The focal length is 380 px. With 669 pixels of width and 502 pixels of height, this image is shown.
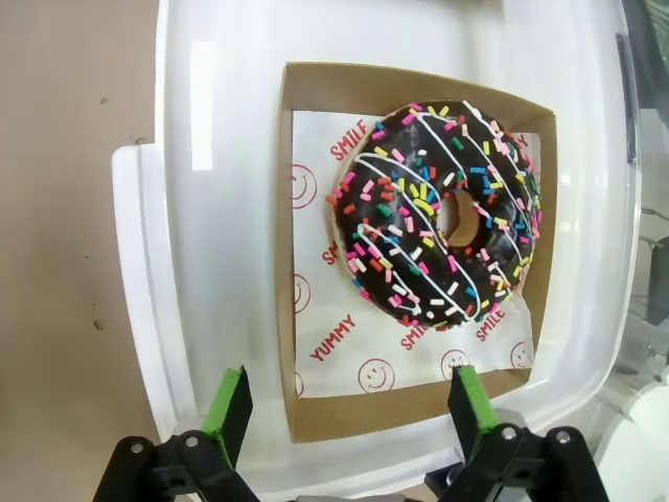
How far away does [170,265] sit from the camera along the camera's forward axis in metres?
0.122

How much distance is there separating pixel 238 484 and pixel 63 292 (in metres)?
0.117

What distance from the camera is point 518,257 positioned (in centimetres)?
14.3

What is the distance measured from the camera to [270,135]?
144mm

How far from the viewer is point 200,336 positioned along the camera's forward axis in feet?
0.493

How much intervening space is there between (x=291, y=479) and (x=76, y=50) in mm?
224

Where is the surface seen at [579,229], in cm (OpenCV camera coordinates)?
(15.9, -1.9, 21.0)

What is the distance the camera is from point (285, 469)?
173 millimetres

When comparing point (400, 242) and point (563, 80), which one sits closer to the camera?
point (400, 242)

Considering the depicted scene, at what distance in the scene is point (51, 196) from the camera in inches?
4.84

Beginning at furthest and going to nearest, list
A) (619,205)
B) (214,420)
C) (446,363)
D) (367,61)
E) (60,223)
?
(619,205) → (446,363) → (367,61) → (60,223) → (214,420)

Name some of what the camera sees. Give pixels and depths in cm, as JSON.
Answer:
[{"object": "brown cardboard holder", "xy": [284, 209], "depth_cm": 14.7}]

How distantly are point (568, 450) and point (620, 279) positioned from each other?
21.1 cm

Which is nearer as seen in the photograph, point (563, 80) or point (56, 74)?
point (56, 74)

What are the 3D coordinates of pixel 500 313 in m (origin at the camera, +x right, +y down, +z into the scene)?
(0.088, 0.029, 0.186)

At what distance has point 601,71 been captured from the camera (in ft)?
0.630

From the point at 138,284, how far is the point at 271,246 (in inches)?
2.24

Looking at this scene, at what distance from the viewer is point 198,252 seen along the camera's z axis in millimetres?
144
